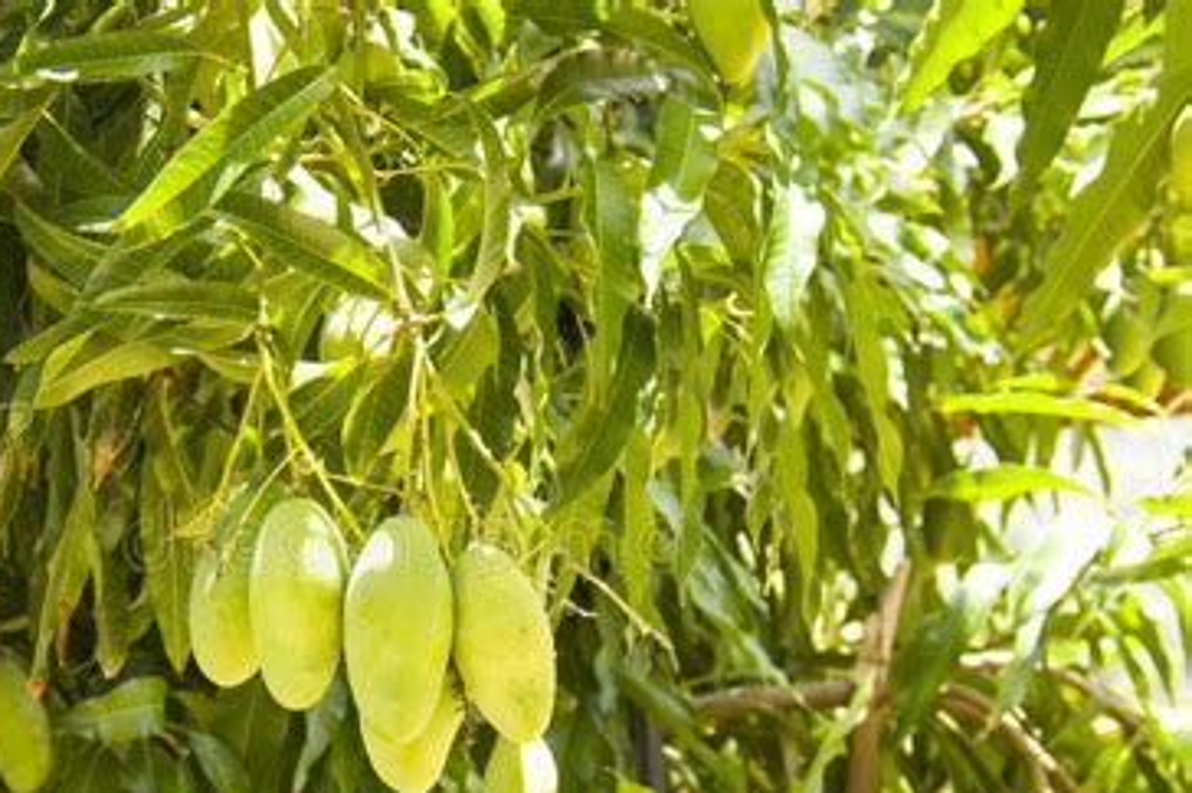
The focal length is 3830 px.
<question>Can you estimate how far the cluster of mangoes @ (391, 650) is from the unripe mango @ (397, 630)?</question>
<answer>0.01 m</answer>
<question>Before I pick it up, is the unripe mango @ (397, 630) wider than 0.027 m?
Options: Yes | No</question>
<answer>Yes</answer>
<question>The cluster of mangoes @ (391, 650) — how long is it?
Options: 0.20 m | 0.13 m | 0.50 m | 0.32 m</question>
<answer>0.20 m</answer>
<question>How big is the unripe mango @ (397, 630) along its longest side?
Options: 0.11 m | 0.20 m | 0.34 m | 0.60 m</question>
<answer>0.11 m</answer>
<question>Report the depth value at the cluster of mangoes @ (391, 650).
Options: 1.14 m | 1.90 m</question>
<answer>1.90 m</answer>
